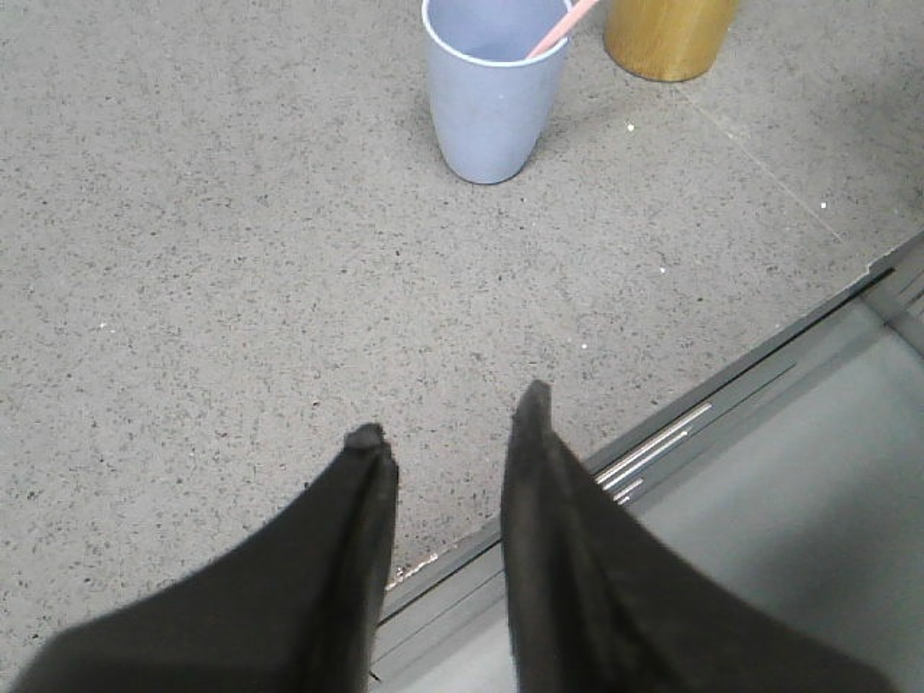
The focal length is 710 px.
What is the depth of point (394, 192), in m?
0.439
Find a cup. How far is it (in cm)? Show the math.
Location: (493, 94)
Edges: (429, 91), (555, 91)
Size in pixels = 555 - 429 = 126 px
True size ~ 6.8 cm
Distance from the camera = focal length * true size / size in pixels = 710 * 6.8 / 126 = 38.3 cm
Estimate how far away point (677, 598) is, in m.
0.071
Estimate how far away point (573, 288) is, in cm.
40.9
